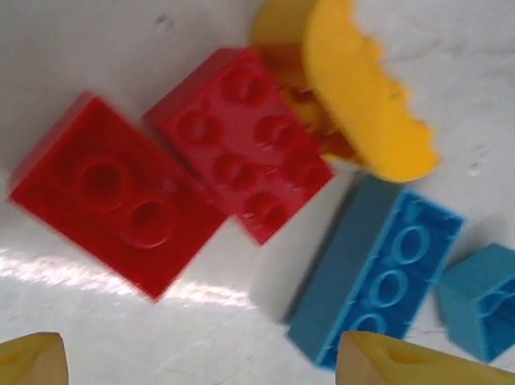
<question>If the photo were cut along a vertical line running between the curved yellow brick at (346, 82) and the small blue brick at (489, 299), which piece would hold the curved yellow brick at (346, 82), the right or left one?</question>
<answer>left</answer>
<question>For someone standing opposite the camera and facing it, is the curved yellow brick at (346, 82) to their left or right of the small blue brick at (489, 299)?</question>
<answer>right</answer>
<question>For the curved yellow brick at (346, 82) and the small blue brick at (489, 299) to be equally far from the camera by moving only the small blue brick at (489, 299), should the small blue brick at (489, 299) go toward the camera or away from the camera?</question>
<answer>toward the camera</answer>
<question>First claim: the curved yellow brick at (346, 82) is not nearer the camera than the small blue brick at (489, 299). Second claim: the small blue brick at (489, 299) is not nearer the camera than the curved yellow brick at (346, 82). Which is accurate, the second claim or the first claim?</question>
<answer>the second claim</answer>
